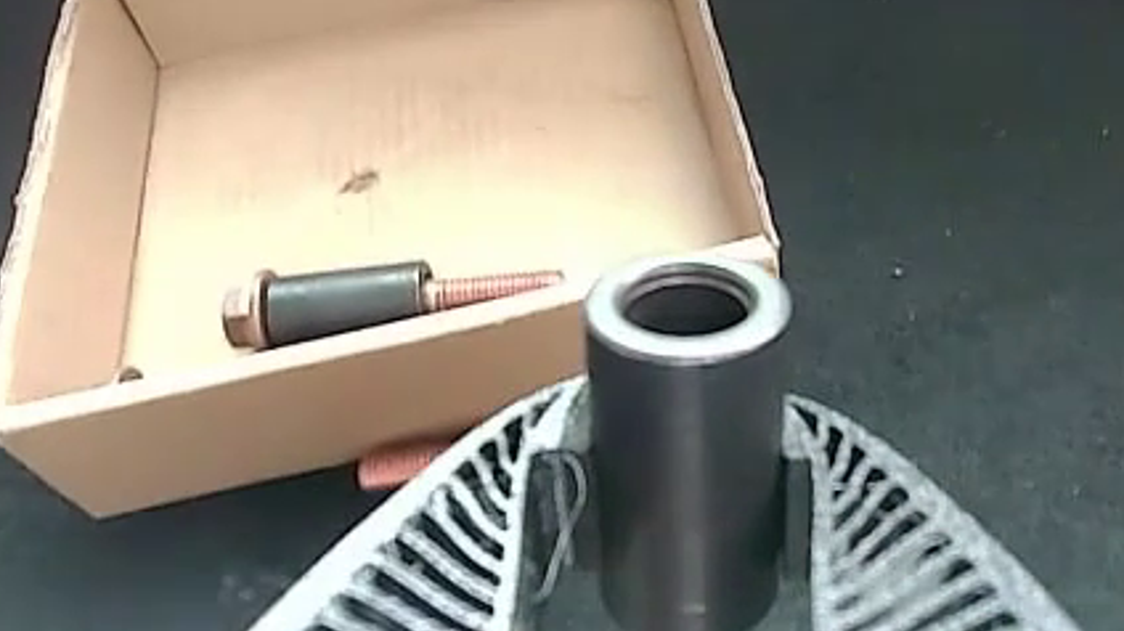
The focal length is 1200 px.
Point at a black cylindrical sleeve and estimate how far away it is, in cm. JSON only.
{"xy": [687, 399], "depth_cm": 10.9}
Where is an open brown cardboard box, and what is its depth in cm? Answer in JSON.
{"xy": [38, 168], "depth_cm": 27.0}
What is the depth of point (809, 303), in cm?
28.9
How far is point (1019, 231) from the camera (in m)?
0.299
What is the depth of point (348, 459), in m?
0.262
